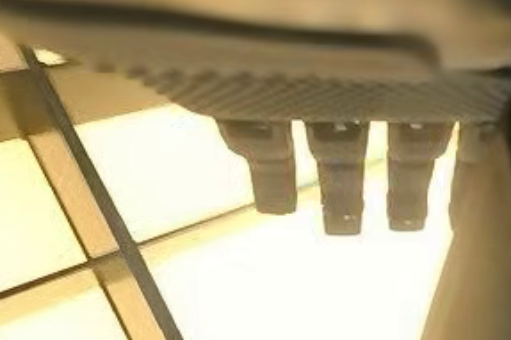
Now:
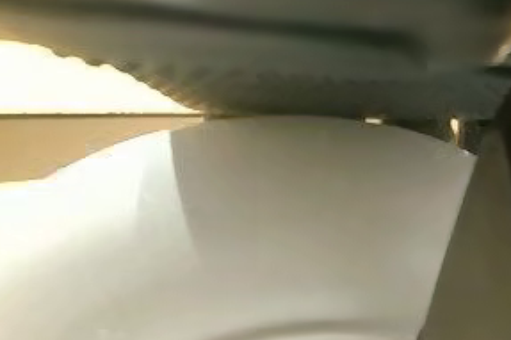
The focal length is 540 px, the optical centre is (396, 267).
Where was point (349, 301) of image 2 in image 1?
hidden
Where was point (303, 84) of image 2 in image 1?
on the gripper
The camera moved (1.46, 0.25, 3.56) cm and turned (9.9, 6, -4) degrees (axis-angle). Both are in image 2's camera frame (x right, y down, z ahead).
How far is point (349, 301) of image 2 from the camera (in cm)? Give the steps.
In image 1: hidden, so can't triangulate
Depth by eye ≈ 9.6 cm
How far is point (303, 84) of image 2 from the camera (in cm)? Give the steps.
In image 1: it moves with the camera, so can't triangulate
Depth by eye ≈ 8.0 cm
